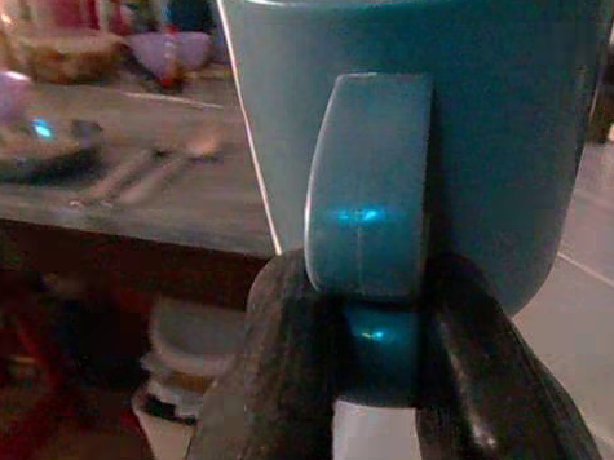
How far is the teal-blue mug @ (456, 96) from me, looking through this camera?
Close to 3.4 in.

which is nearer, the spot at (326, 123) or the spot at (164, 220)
The spot at (326, 123), I think.

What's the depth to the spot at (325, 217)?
Estimated at 2.7 in.

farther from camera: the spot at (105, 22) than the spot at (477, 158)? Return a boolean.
true

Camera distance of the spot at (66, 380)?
The camera is 42.3 in from the spot at (66, 380).

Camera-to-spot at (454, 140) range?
I'd estimate 3.5 in.

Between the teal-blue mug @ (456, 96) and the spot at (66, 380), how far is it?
Around 45.7 in.

